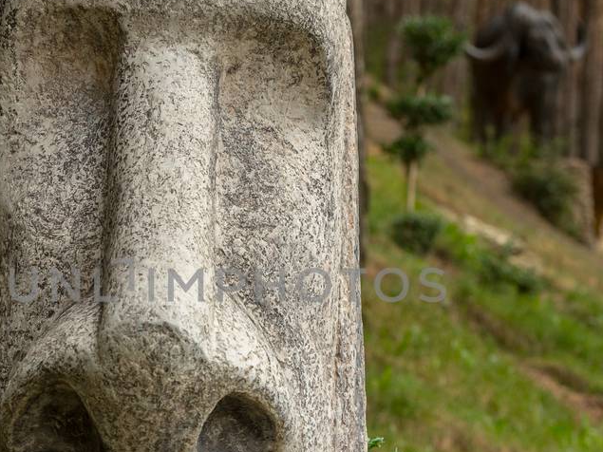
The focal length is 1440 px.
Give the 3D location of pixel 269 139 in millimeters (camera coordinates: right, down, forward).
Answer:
(-61, -163, 2724)

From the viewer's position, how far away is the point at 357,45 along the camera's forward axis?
8.80 metres

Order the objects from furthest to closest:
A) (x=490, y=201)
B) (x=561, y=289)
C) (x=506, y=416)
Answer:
(x=490, y=201)
(x=561, y=289)
(x=506, y=416)

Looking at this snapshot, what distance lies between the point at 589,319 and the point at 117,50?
11.3 metres

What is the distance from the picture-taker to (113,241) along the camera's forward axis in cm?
248

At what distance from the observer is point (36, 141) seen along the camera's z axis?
2.67 metres

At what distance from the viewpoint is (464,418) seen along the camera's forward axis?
8.50 meters

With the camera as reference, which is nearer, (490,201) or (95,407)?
(95,407)

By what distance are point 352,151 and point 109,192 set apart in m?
0.59

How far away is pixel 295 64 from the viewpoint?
107 inches

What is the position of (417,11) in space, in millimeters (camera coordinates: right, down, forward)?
(2182, -4049, 27688)

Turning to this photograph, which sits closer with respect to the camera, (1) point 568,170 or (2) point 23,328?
(2) point 23,328

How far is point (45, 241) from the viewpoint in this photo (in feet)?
8.60

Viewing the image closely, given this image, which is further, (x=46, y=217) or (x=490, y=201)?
(x=490, y=201)

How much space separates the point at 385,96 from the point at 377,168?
549cm

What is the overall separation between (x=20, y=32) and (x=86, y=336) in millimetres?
613

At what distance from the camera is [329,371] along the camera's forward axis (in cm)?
279

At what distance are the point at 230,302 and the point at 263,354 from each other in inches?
4.5

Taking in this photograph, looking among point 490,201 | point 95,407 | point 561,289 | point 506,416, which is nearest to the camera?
point 95,407

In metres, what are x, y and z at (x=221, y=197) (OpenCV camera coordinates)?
(-0.15, -0.05, 2.64)

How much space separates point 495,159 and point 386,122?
233 centimetres

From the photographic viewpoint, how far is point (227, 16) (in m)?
2.63

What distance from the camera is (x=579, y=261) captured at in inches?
671
